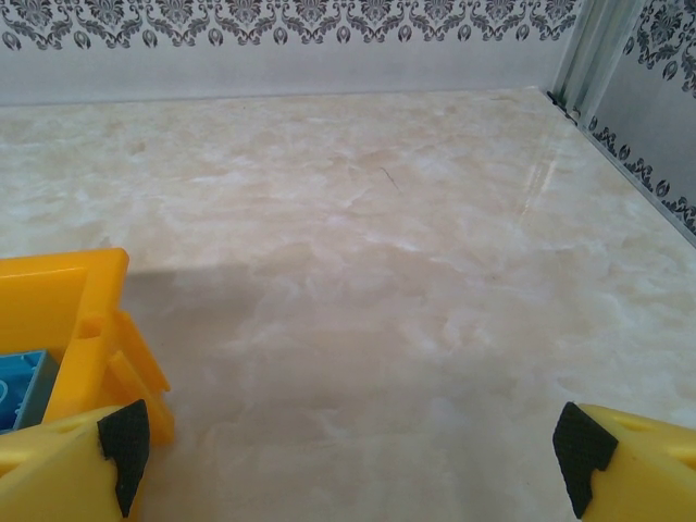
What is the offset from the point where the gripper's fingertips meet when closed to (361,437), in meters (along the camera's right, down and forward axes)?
(0.005, 0.037, 0.087)

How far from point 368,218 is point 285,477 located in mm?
166

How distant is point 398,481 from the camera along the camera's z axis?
0.168 m

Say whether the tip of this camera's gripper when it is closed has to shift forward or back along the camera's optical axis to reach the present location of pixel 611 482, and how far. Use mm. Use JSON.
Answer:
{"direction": "back", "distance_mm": 19}

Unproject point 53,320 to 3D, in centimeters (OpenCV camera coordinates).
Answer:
(-10.1, 1.9, 14.5)

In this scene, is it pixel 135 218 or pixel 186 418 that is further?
pixel 135 218

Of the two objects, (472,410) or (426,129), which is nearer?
(472,410)

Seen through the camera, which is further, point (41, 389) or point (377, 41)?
point (377, 41)

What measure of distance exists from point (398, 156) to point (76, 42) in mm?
305

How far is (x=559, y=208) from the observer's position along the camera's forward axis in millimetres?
293

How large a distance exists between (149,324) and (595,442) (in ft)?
0.665

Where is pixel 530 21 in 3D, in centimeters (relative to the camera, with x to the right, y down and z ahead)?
(17.7, -23.8, 41.2)

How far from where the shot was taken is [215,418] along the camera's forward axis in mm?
185

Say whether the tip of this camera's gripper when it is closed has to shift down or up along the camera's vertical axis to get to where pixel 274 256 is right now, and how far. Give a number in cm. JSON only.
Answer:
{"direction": "up", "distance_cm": 4.1}

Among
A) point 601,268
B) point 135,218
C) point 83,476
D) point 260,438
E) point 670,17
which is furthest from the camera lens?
point 670,17

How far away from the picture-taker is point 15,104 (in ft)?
1.326

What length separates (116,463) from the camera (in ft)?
0.271

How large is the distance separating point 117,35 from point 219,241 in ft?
0.834

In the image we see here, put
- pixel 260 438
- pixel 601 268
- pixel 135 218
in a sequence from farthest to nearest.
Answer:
pixel 135 218
pixel 601 268
pixel 260 438

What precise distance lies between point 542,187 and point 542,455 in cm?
20.1

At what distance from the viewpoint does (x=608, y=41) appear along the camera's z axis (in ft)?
1.336

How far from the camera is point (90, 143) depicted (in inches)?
13.37

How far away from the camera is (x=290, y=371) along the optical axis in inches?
7.92

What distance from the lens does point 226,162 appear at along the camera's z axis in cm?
32.4

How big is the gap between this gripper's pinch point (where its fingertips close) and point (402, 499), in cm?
9.1

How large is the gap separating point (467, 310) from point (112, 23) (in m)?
0.383

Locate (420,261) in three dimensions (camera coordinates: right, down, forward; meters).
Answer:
(0.043, -0.002, 0.254)
